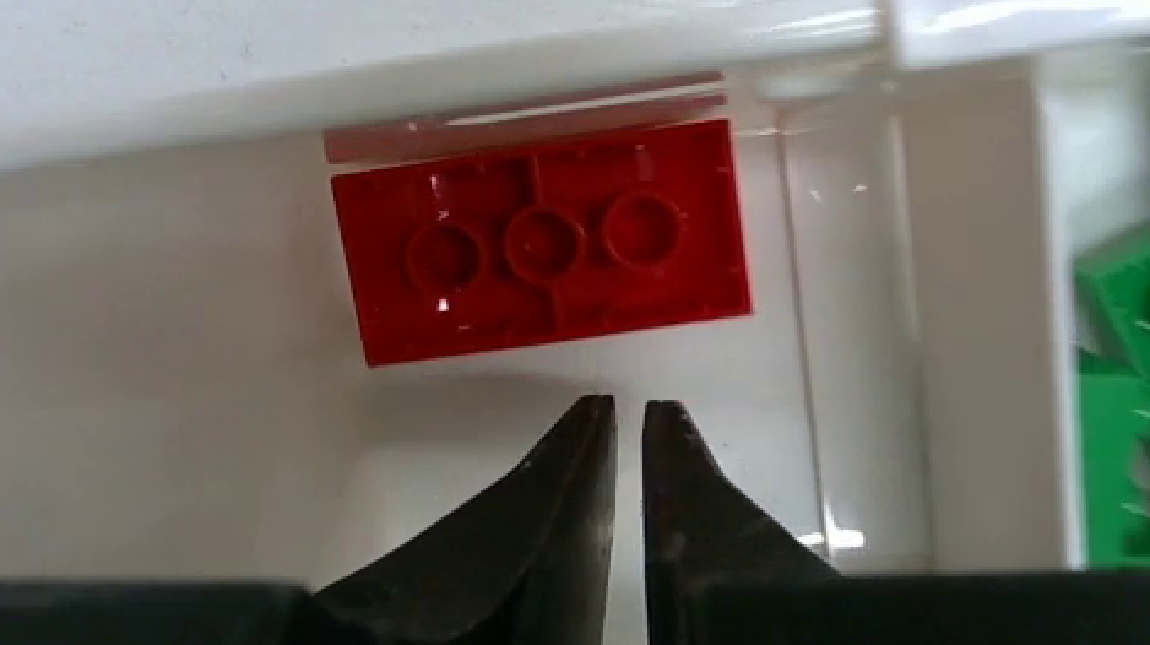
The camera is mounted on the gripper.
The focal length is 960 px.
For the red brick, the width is 3.0 cm.
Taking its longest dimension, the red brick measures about 6.1 cm.
